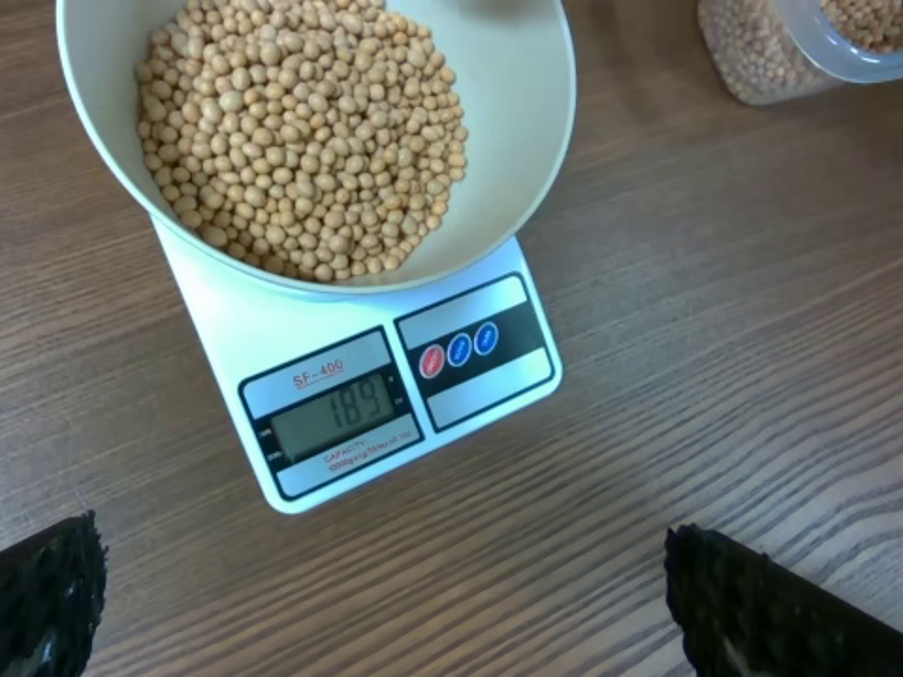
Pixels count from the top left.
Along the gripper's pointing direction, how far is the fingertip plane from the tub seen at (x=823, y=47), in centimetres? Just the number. 25.8
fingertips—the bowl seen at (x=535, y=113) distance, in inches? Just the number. 7.3
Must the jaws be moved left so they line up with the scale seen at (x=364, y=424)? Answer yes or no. yes
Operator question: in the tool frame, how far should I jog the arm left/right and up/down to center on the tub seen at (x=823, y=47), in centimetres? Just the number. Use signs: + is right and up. (20.6, 7.0)
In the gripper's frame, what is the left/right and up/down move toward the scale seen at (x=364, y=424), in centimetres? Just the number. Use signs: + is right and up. (-1.6, -7.9)
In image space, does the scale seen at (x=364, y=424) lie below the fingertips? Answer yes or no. no
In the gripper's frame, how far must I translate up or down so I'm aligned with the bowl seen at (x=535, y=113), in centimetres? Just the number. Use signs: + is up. 4.7
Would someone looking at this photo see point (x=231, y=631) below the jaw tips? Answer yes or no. yes
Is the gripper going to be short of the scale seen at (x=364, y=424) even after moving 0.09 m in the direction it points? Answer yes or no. yes
